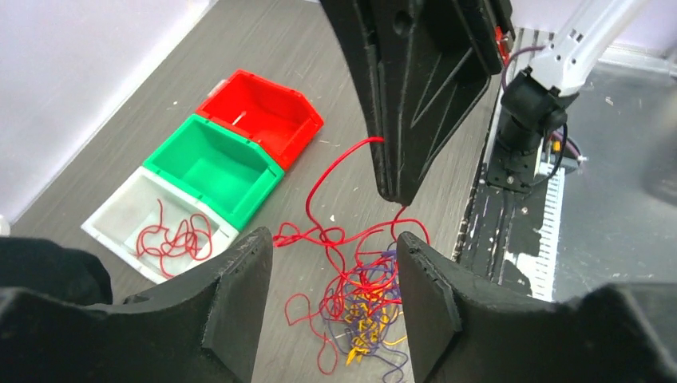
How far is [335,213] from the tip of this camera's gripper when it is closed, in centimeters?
40.9

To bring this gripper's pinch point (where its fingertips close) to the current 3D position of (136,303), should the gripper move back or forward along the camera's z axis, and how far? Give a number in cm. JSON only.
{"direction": "back", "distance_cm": 8.1}

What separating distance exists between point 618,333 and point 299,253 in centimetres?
50.9

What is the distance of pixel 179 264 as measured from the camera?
0.528 metres

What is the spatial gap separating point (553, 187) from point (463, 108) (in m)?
0.473

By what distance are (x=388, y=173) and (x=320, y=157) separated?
455 millimetres

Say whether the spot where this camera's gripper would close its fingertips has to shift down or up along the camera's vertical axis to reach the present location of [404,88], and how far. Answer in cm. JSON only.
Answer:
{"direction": "up", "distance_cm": 6.2}

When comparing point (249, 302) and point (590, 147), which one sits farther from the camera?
point (590, 147)

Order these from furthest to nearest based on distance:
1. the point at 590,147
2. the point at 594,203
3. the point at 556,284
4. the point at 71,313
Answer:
the point at 590,147, the point at 594,203, the point at 556,284, the point at 71,313

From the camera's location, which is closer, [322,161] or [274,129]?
[322,161]

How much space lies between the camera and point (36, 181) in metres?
0.621

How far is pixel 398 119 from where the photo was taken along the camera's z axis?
0.152 metres

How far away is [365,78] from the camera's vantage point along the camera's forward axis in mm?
157

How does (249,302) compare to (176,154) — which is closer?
(249,302)

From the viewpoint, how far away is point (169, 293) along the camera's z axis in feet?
0.254

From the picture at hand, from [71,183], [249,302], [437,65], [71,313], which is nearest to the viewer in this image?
[71,313]

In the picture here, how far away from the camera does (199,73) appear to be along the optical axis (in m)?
0.738

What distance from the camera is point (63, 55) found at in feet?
1.983

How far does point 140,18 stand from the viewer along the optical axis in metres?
0.717

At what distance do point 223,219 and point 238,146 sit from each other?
0.418 feet

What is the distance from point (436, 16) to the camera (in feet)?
0.482

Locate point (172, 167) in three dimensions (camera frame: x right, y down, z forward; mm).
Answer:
(-279, -44, 576)

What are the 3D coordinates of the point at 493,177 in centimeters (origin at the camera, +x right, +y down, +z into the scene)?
(25.4, -2.6, 56.2)

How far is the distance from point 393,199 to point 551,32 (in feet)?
2.561

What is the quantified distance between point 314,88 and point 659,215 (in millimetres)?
612

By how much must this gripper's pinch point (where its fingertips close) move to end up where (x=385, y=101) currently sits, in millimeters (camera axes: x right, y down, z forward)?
(23, -59, 5)

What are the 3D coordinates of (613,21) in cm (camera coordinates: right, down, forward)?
(31.2, -19.6, 38.7)
